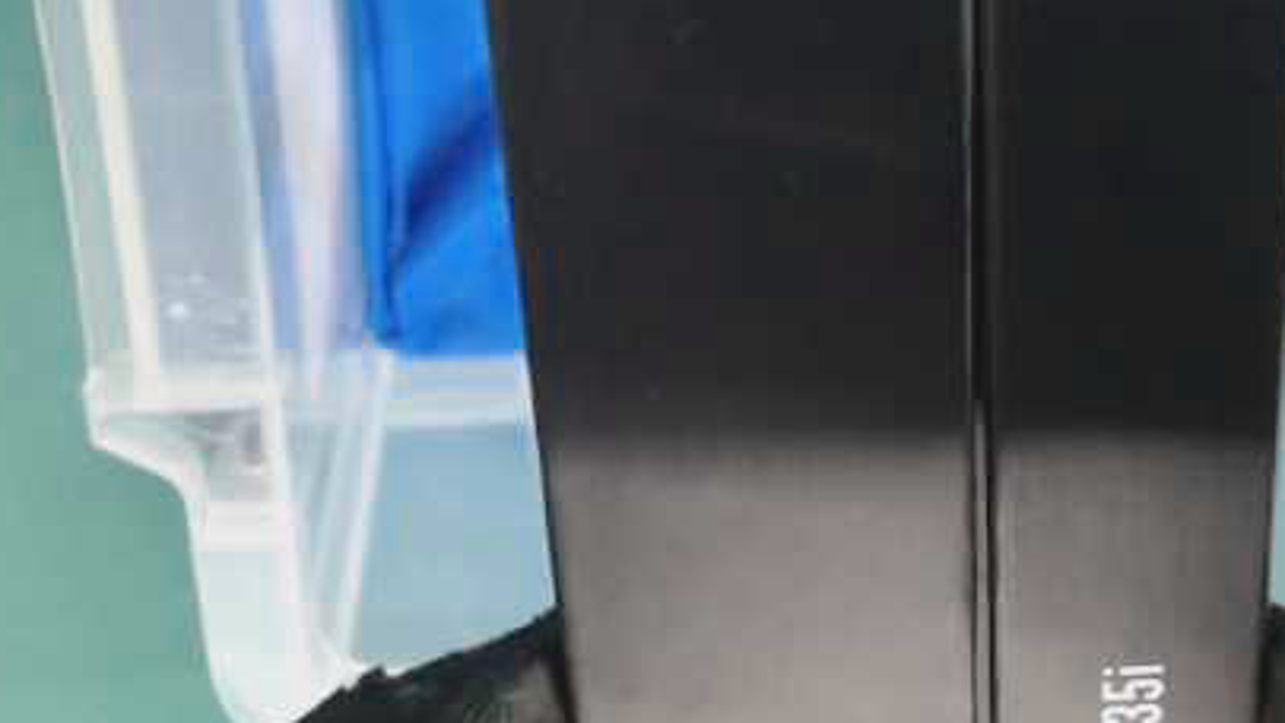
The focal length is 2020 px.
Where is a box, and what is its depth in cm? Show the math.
Location: (905, 477)
Opposite edges: (556, 558), (1264, 558)
Size in pixels = 1264 - 556 = 708 px
Real size: about 5.3 cm
Distance = focal length * real size / size in pixels = 2020 * 5.3 / 708 = 15.1 cm
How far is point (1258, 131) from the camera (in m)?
0.139
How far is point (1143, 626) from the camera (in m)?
0.153
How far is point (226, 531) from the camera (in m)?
0.266
